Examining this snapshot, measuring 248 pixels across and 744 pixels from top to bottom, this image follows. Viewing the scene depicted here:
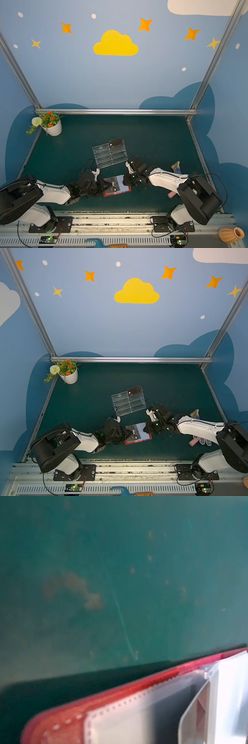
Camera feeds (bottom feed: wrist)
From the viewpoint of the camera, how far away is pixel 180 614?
0.093 metres

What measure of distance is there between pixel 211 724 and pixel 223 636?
0.147 feet

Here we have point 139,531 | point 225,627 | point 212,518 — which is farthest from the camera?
point 225,627

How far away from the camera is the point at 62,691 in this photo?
6.5 cm

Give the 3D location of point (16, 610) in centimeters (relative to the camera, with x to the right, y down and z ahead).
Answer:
(-2.1, -0.1, 5.7)

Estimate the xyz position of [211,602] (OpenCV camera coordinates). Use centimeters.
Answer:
(4.2, -0.8, 10.8)

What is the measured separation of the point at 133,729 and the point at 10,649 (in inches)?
1.67

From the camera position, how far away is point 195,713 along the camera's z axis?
3.62 inches

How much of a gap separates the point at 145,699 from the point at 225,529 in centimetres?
8.2

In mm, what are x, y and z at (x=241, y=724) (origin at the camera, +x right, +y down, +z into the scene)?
(81, 68, 141)

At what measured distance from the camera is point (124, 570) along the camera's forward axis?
7.3cm

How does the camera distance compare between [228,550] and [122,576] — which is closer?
[122,576]

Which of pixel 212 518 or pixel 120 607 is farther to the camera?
pixel 212 518

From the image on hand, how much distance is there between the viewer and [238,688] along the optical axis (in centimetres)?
13.1

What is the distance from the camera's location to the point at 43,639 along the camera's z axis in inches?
2.39

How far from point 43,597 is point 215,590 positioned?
78 mm

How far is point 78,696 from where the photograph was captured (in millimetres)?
68

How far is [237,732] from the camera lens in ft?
0.451

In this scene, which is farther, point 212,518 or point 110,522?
point 212,518

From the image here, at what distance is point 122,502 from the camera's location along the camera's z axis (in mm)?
70

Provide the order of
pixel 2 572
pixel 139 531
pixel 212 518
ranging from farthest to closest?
1. pixel 212 518
2. pixel 139 531
3. pixel 2 572

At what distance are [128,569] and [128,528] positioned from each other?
0.010 metres

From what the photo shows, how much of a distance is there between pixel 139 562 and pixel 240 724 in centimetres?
12.8
